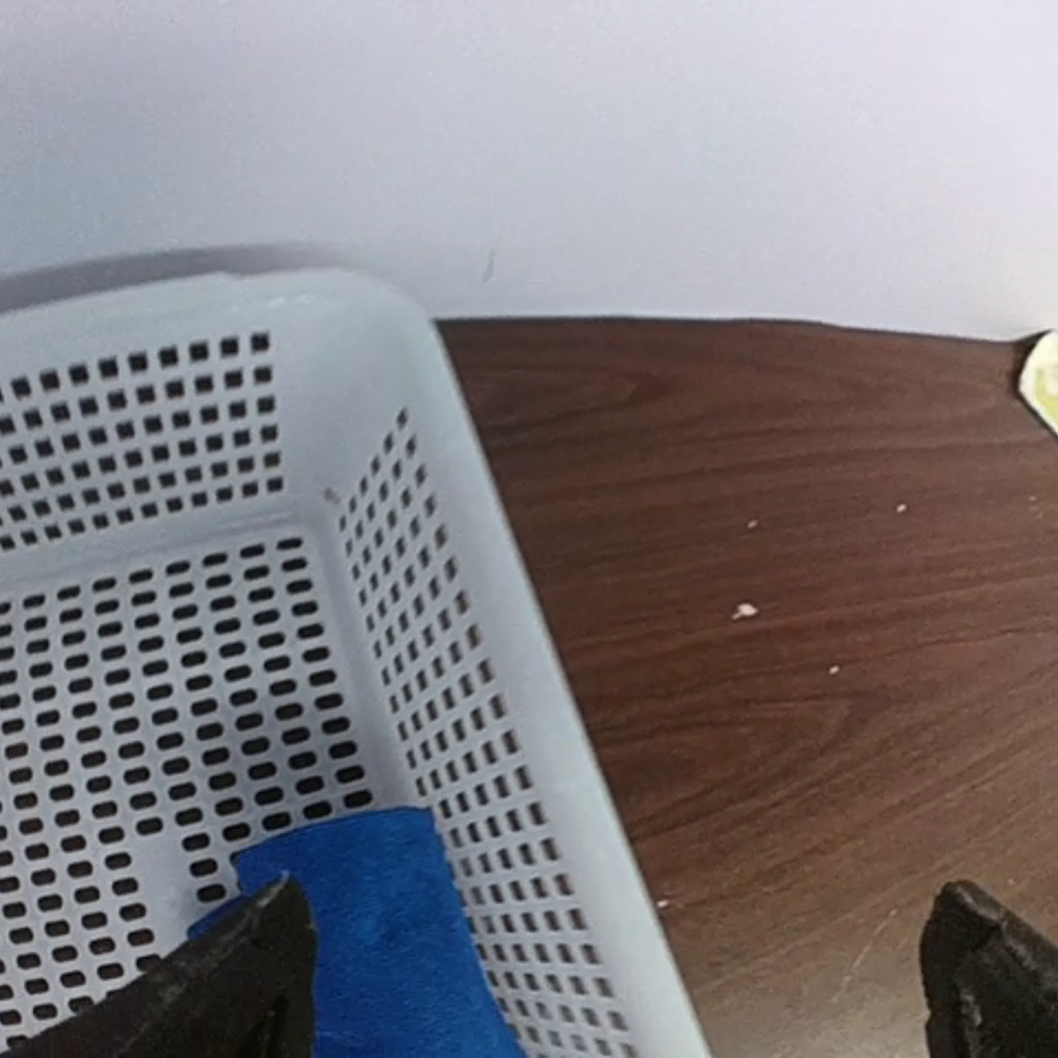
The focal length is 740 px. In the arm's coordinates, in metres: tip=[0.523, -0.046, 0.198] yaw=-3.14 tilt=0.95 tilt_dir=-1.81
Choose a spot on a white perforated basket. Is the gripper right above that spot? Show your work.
White perforated basket: pixel (212, 607)
Going straight down, the gripper lands at: (467, 915)
Gap right in the image: about -0.106 m
Gap up in the image: about 0.102 m
Image right, in the arm's axes = (cos(yaw), sin(yaw)) = (cos(-3.14), sin(-3.14)) = (-1.000, -0.002)
Image up, in the arm's axes = (-sin(yaw), cos(yaw)) = (0.002, -1.000)
Move = gap right * image right + gap up * image up = -0.106 * (-1.000, -0.002) + 0.102 * (0.002, -1.000) = (0.106, -0.102) m
New position = tip + move = (0.523, -0.046) + (0.106, -0.102) = (0.629, -0.148) m
Length of the move = sqrt(0.106^2 + (-0.102)^2) = 0.147 m
Lined up (within 0.02 m)? 0.147 >= 0.02, so no
